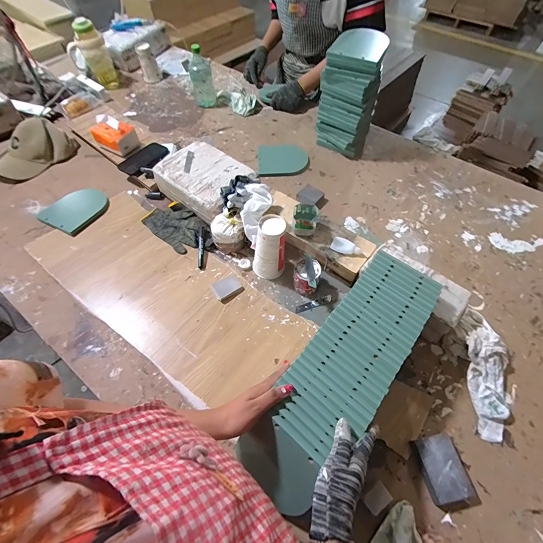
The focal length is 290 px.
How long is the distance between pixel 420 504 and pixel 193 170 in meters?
0.95

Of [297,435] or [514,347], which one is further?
[514,347]

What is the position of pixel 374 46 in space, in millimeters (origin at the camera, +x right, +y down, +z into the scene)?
(285, -625, 817)

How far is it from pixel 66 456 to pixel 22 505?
0.112ft

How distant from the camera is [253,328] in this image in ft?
2.30

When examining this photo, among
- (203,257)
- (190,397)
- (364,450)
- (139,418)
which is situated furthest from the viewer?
(203,257)

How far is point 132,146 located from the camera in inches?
41.51

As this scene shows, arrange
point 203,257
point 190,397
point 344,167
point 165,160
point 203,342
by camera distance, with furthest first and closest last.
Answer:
point 344,167 → point 165,160 → point 203,257 → point 203,342 → point 190,397

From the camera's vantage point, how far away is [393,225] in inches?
35.13

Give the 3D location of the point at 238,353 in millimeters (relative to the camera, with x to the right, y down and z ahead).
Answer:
(-74, 185, 662)

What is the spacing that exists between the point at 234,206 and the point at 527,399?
786mm

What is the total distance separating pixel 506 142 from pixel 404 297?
6.289 ft

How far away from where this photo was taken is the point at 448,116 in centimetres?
223.2

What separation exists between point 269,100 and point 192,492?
135.1 cm

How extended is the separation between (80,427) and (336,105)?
1037mm

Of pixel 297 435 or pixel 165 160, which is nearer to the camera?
pixel 297 435

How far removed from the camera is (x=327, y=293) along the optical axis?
2.509ft

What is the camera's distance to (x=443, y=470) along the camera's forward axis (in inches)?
20.78

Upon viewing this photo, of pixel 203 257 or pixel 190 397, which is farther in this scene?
pixel 203 257

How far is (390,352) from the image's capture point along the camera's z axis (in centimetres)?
51.7

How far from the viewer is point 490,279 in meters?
0.79

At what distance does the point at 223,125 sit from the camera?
3.918 feet

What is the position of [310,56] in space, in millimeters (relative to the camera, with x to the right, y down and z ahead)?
(157, -877, 1202)
